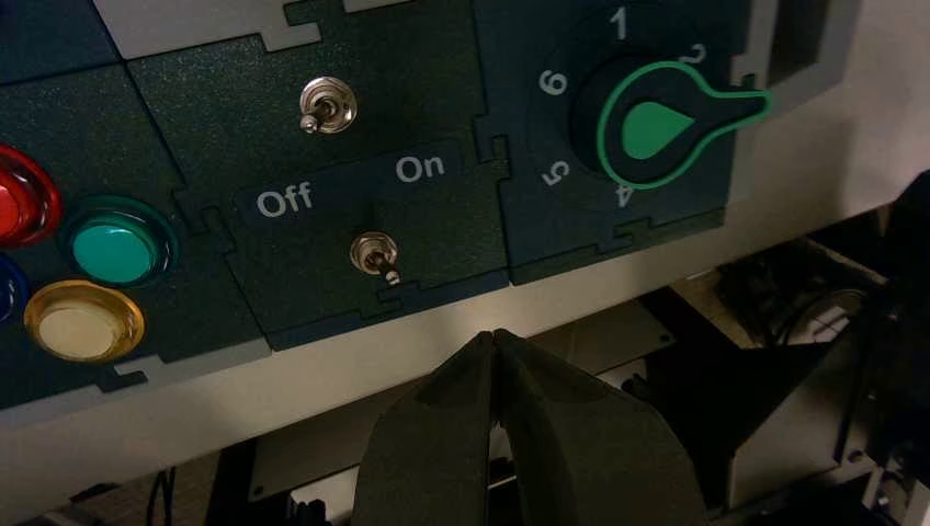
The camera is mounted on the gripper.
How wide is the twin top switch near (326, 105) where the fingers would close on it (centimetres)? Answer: 1.8
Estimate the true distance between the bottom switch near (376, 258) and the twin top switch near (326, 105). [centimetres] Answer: 5.4
